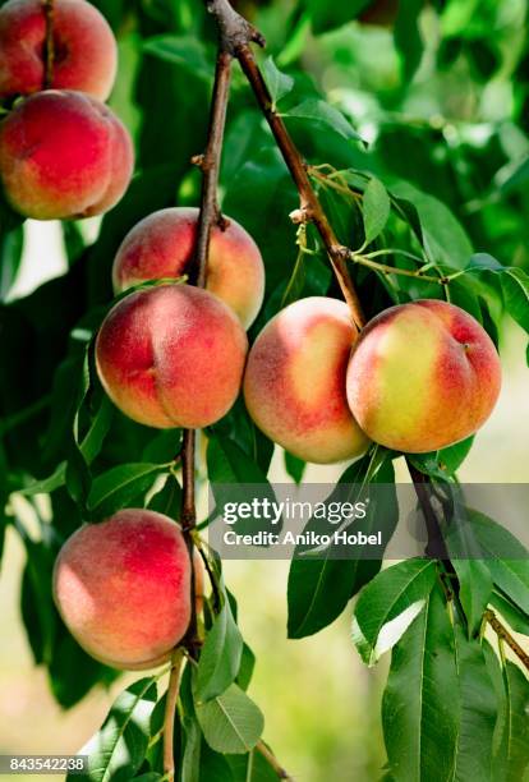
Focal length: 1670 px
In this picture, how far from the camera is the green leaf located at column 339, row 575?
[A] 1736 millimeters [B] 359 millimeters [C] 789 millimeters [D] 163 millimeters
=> C
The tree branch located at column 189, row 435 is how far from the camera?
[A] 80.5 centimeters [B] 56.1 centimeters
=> A
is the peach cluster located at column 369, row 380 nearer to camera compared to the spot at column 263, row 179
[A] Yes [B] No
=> A
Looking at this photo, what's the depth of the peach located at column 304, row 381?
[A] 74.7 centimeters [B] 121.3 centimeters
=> A
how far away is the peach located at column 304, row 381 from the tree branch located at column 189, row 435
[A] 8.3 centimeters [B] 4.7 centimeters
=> A
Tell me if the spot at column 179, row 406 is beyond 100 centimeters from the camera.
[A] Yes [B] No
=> B
